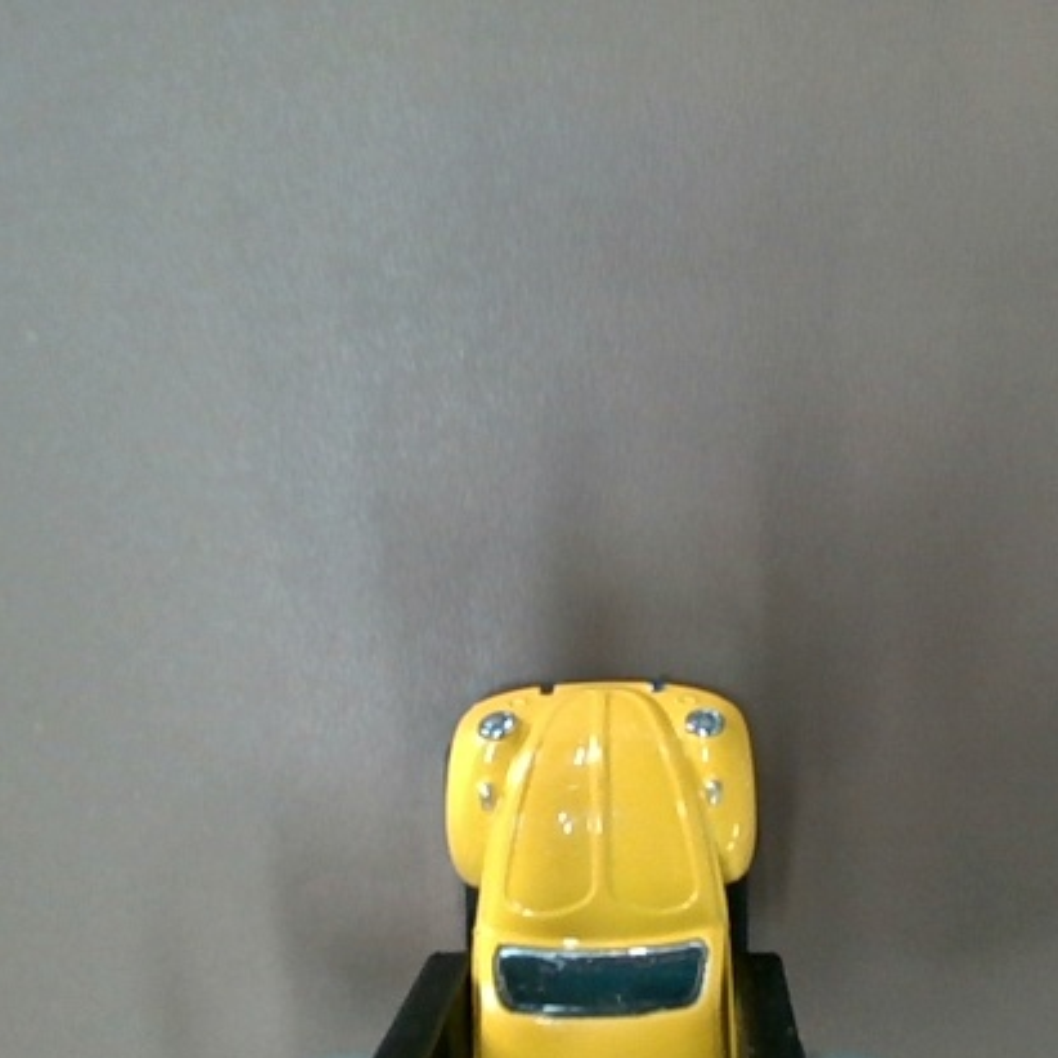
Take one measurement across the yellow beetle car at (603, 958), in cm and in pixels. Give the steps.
True span: about 3.4 cm
Edges: (472, 958), (729, 958)
Span in the image = 729 - 472 = 257 px
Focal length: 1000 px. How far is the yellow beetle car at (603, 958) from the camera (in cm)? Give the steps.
Depth = focal length * true span / span in the image = 1000 * 3.4 / 257 = 13.2 cm
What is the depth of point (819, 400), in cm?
16.2
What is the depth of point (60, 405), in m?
0.157
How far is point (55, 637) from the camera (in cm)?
16.0
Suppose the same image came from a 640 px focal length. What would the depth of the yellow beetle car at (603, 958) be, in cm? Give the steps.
Depth = focal length * true span / span in the image = 640 * 3.4 / 257 = 8.5 cm
